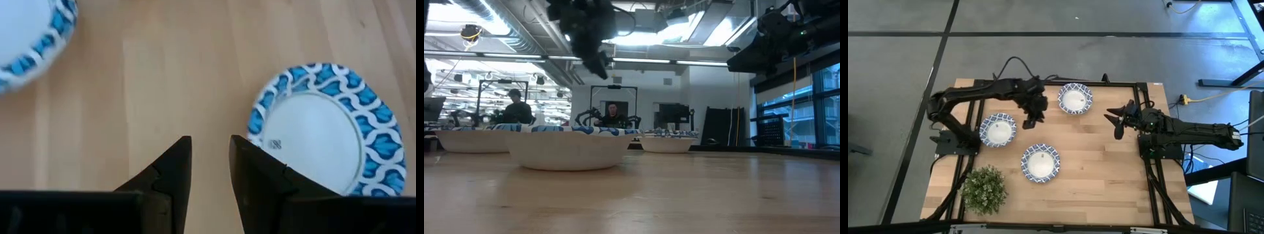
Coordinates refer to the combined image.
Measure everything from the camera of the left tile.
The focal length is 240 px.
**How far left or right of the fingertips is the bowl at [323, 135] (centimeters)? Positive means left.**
-15.5

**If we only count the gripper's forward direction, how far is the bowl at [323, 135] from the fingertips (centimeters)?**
16.6

